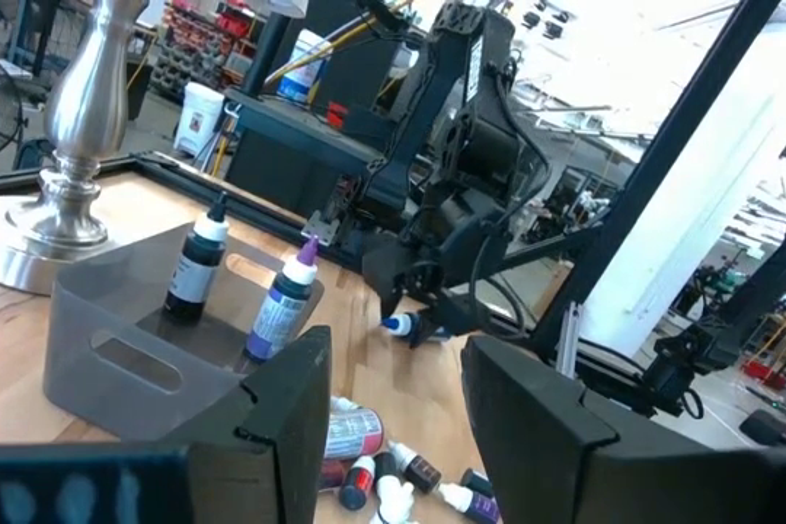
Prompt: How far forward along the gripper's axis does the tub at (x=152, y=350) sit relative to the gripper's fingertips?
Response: 14.0 centimetres

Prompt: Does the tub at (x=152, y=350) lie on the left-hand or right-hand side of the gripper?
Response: left

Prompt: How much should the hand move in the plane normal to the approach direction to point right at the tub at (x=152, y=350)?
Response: 12.9 centimetres left, 8.2 centimetres down

